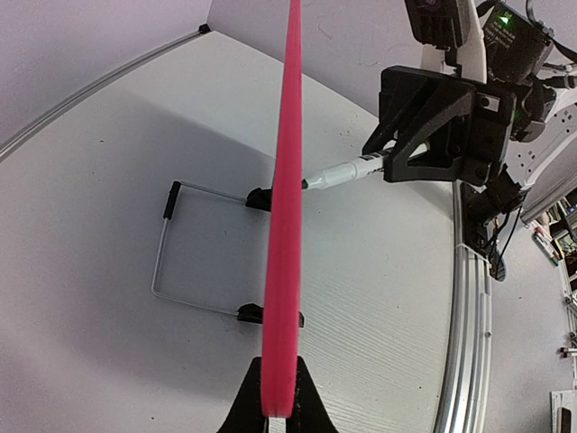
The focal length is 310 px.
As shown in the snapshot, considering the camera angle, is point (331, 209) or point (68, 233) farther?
point (331, 209)

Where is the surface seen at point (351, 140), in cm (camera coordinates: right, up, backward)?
(14.2, 14.3, -59.9)

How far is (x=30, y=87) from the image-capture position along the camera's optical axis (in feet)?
1.106

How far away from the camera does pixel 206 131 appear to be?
475mm

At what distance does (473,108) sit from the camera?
17.2 centimetres

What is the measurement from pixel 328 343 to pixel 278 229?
0.325 meters

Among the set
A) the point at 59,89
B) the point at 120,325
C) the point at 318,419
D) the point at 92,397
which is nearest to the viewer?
the point at 318,419

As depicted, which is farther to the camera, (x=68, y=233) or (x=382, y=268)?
(x=382, y=268)

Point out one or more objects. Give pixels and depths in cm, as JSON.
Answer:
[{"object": "board", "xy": [287, 180], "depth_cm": 7.1}]

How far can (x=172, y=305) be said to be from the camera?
0.308 m

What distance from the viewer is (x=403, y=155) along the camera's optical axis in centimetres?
15.4

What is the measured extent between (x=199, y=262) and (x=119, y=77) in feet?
1.318

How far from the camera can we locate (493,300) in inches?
18.79

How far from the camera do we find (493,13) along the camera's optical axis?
17.4 cm

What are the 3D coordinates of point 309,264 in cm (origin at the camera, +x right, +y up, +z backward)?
(3.8, -7.0, -39.8)

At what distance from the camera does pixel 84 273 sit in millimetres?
288

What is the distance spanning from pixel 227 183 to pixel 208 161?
47mm

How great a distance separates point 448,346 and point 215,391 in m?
0.351
